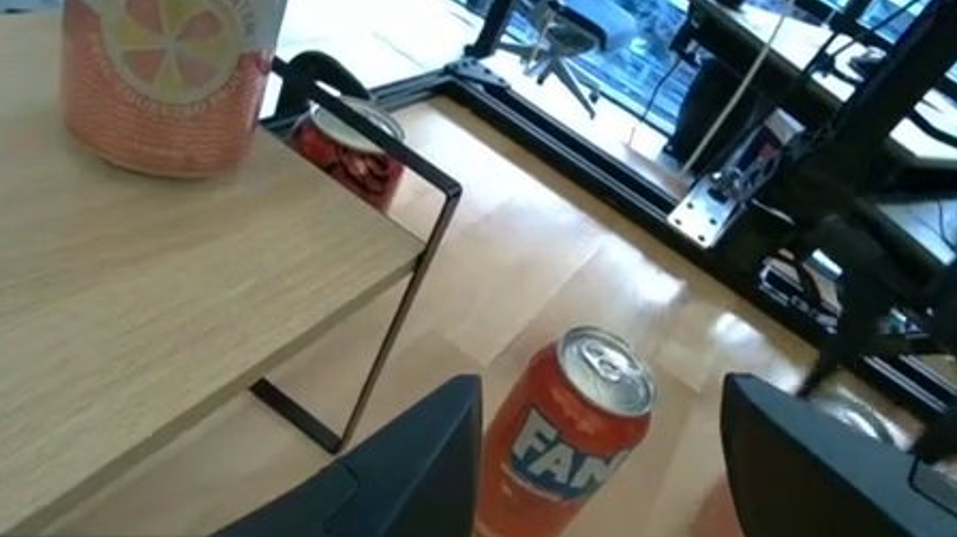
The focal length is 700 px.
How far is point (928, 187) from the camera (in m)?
1.043
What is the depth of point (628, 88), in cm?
338.9
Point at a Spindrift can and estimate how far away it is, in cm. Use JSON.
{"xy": [165, 18], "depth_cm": 20.7}
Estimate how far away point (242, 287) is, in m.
0.232
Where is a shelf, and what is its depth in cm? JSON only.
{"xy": [99, 296], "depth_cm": 20.4}
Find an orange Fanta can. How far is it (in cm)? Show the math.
Position in the image: (561, 433)
Opposite edges: (505, 400), (604, 482)
Span in the image = sqrt((604 - 505)^2 + (482 - 400)^2) = 129 px
Real span ≈ 6.1 cm
Depth = focal length * real span / span in the image = 700 * 6.1 / 129 = 33.1 cm
